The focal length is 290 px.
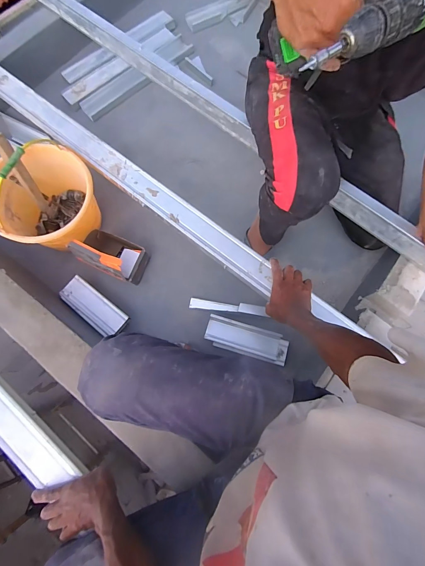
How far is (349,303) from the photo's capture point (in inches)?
34.76

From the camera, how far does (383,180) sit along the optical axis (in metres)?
0.769

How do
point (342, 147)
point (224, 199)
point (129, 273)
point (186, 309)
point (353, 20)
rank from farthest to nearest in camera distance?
point (224, 199) → point (186, 309) → point (129, 273) → point (342, 147) → point (353, 20)

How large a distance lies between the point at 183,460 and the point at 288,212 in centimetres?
54.6

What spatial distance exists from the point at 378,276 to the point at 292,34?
738 mm

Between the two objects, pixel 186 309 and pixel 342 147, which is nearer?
pixel 342 147

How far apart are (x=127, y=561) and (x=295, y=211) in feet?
2.005

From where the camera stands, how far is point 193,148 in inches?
41.03

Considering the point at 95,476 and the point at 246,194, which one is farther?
the point at 246,194

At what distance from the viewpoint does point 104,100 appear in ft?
3.565

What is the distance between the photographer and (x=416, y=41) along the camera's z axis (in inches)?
18.39

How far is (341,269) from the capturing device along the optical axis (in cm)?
93.1

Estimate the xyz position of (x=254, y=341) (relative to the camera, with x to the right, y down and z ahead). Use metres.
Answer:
(0.121, 0.167, 0.841)

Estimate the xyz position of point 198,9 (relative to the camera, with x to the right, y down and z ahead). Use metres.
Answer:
(-0.059, -1.127, 1.203)

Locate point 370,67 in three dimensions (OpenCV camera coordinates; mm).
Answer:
(286, -389, 528)

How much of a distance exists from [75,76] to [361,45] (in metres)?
1.174

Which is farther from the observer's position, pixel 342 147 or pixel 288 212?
pixel 342 147

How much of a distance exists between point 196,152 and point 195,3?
0.717 metres

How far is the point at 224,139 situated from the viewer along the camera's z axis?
3.342 ft

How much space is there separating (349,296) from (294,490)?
2.443 ft

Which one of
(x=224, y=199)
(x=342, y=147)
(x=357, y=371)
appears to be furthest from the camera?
(x=224, y=199)

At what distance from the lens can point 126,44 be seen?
89.1 centimetres

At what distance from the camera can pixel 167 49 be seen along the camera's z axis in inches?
44.24
